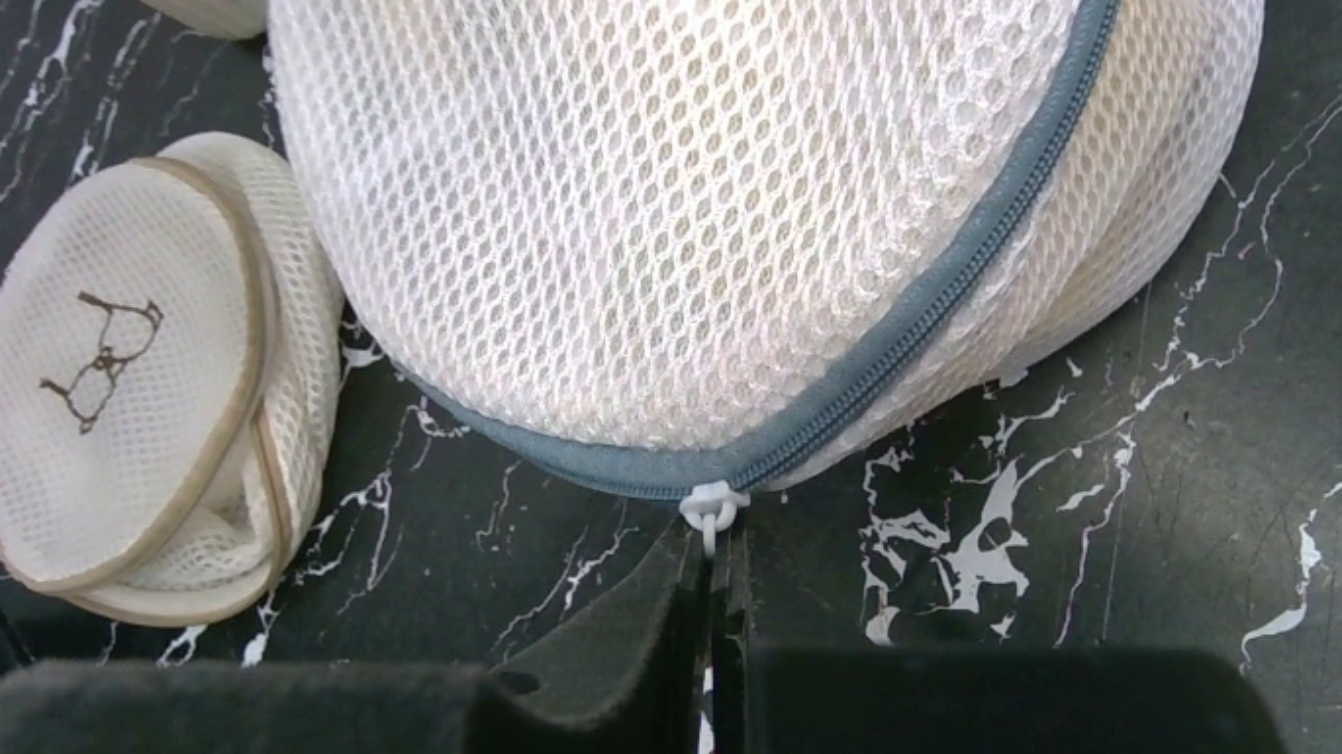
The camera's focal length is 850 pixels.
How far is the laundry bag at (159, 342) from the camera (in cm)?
32.8
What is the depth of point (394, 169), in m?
0.155
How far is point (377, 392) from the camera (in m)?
0.303
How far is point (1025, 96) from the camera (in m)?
0.109
